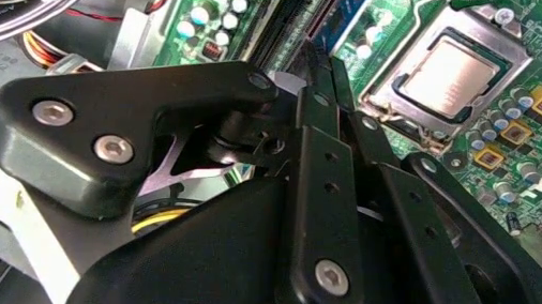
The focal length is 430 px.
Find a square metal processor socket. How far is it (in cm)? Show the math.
Pixel: (452, 75)
Endpoints: (427, 107), (473, 51)
Size in the image = sqrt((473 - 427)**2 + (107 - 51)**2) = 72 px
True size ~ 3.2 cm
Distance from the camera = focal length * true size / size in the image = 430 * 3.2 / 72 = 19.1 cm
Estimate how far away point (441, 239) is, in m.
0.086
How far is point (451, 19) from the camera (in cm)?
17.1
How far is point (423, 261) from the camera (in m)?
0.077
